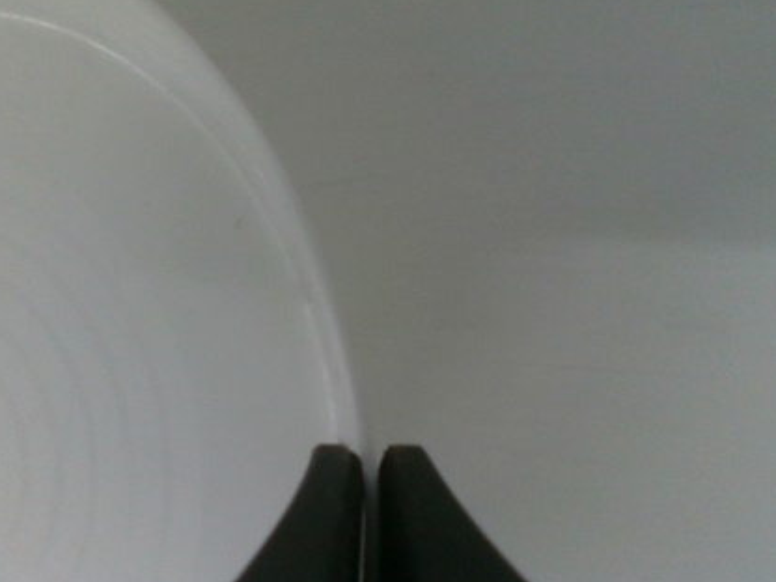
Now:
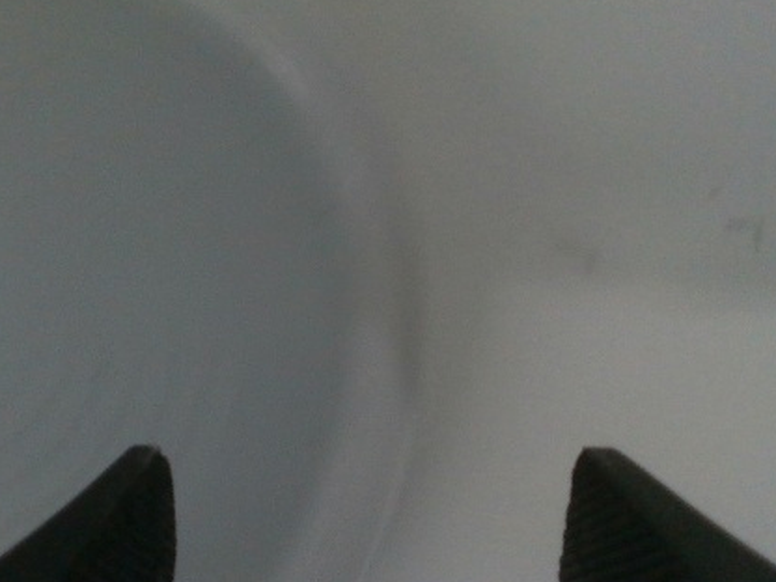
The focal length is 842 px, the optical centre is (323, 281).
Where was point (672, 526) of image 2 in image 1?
on the gripper
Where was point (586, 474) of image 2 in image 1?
on the gripper
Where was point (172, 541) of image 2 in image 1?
on the gripper
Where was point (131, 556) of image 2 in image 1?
on the gripper
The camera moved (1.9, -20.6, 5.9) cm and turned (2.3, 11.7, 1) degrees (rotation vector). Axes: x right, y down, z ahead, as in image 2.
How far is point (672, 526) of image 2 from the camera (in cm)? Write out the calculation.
In image 1: it moves with the camera, so can't triangulate
Depth ≈ 9.1 cm
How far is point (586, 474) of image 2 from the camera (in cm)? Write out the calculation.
In image 1: it moves with the camera, so can't triangulate
Depth ≈ 10.8 cm
